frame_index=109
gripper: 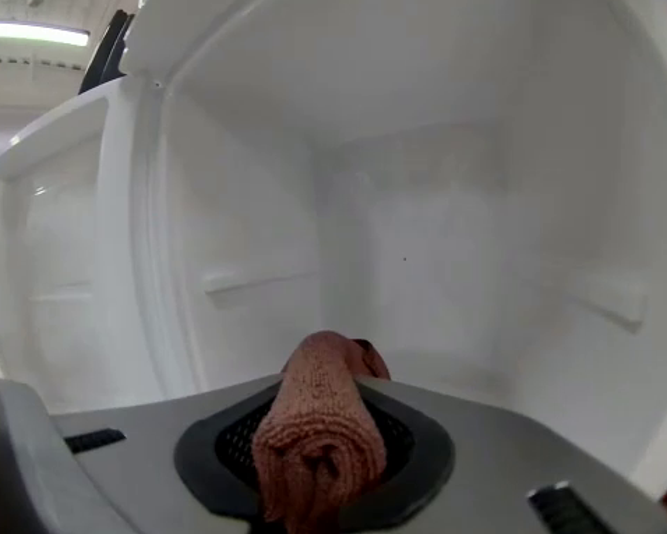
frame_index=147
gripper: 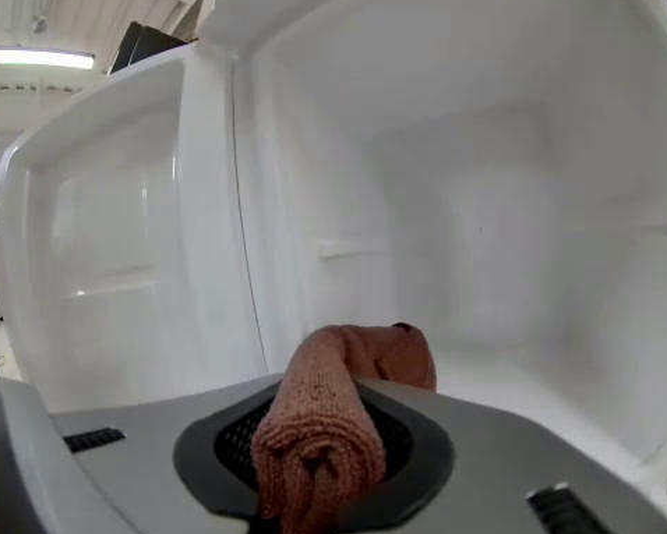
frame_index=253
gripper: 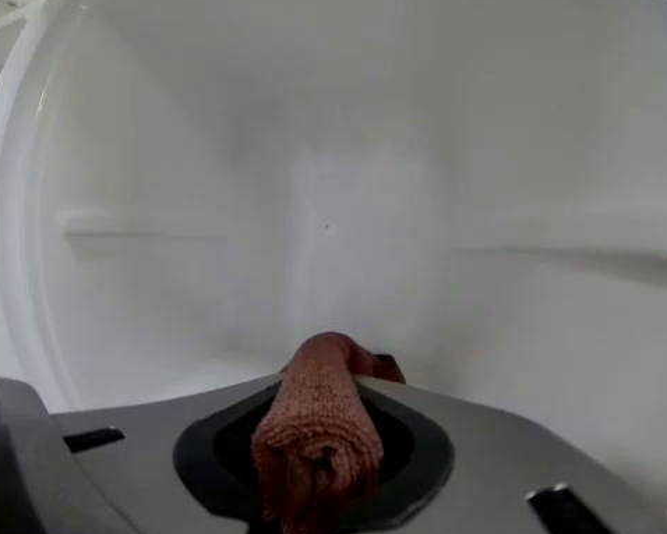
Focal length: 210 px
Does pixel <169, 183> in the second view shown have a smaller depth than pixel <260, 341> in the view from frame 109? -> Yes
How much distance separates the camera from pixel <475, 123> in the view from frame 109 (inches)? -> 6.1
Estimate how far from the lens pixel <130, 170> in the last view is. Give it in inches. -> 3.9
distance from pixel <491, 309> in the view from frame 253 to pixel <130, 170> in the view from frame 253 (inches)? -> 11.2
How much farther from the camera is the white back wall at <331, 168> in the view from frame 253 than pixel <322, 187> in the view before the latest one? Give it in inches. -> 1.0
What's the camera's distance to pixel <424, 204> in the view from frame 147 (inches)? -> 8.8
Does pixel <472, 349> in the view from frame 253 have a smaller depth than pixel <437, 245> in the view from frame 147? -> Yes
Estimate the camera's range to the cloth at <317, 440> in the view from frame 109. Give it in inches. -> 1.9
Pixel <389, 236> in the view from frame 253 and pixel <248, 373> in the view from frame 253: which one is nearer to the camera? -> pixel <389, 236> in the view from frame 253
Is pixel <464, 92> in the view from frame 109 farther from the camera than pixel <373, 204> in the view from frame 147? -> No
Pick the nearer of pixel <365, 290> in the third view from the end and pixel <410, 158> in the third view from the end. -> pixel <410, 158> in the third view from the end
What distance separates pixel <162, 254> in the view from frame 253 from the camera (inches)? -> 5.2
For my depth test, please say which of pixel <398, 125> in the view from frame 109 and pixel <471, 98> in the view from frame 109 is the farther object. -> pixel <398, 125> in the view from frame 109
